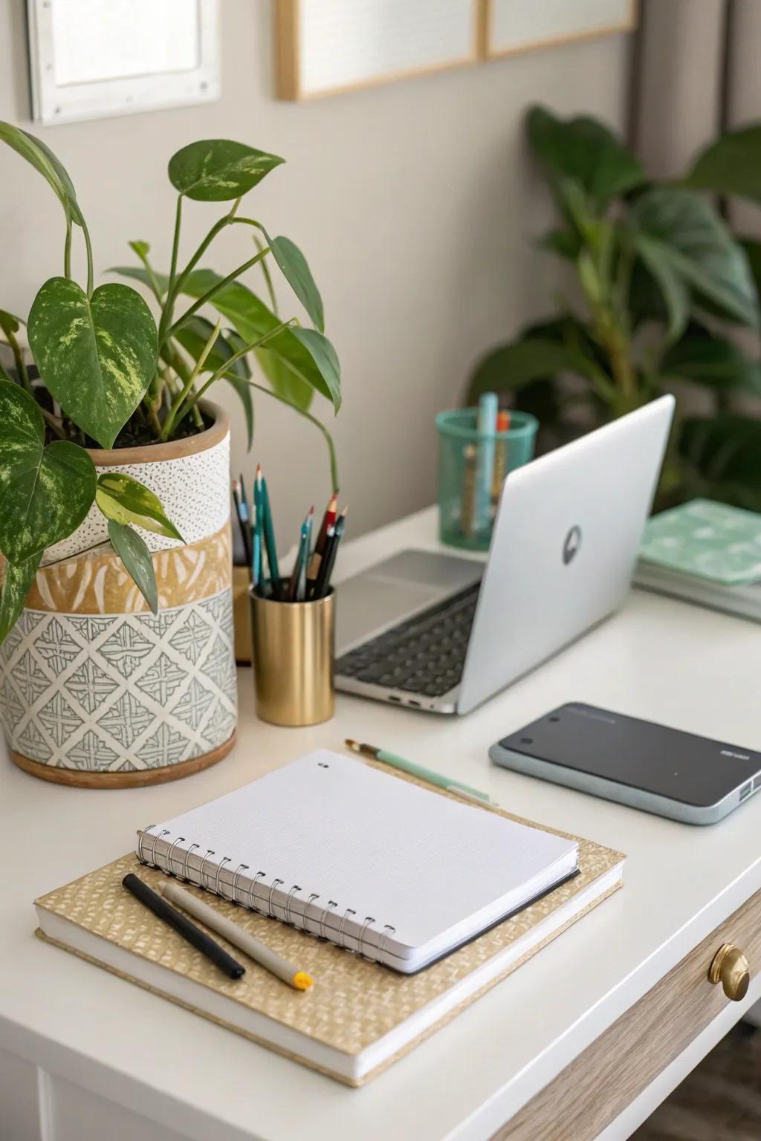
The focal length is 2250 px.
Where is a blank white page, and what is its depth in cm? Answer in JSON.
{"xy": [368, 845], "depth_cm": 123.2}
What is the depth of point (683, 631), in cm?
161.2
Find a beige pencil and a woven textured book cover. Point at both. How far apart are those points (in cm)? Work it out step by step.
Beige pencil: pixel (236, 936), depth ≈ 116.7 cm
Woven textured book cover: pixel (334, 971), depth ≈ 114.7 cm
Offset in the image plane ≈ 5.3 cm
Depth offset = 116.7 − 114.7 = 2.0 cm
Total distance = √(offset in the image plane² + depth offset²) = √(5.3² + 2.0²) = 5.7 cm
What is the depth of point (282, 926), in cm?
118.8
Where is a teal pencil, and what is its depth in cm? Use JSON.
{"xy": [419, 772], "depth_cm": 135.5}
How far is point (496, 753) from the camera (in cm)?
138.7
